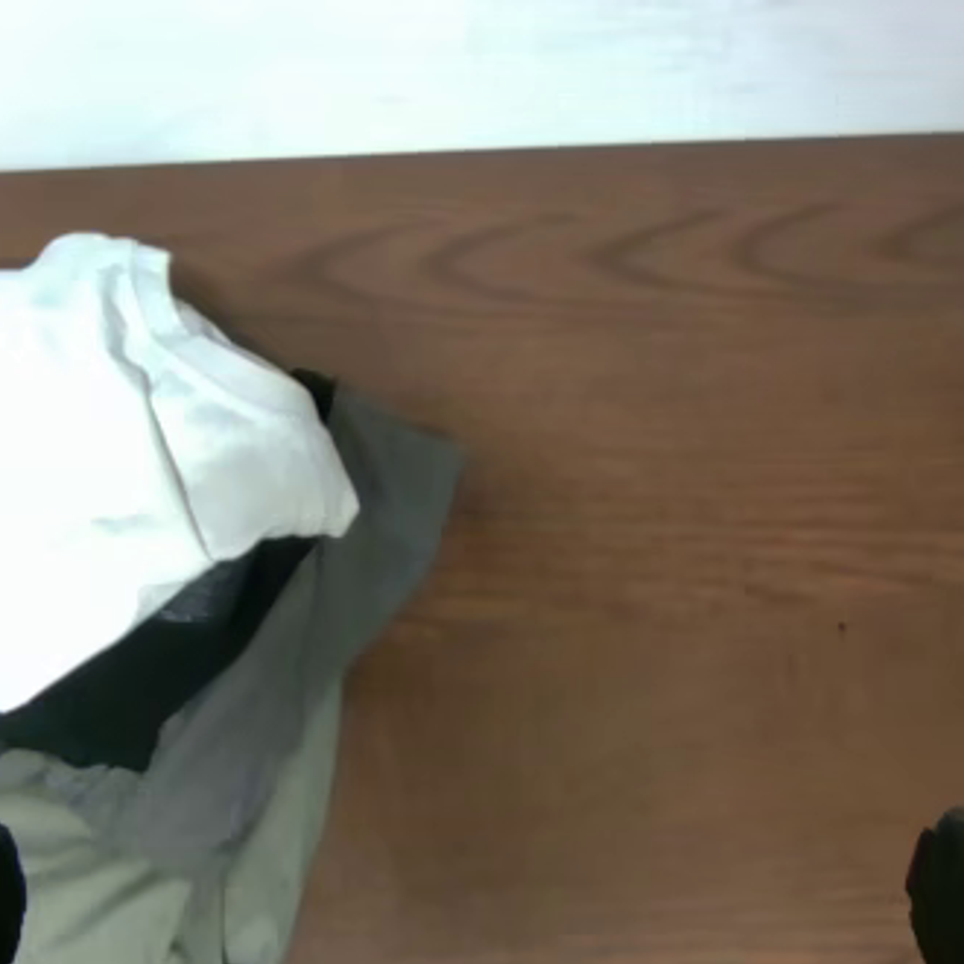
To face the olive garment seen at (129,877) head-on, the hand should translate fifteen centimetres left and twenty-four centimetres down.
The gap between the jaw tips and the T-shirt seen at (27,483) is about thirty-three centimetres.
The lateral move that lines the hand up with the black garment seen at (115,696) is fourteen centimetres left.
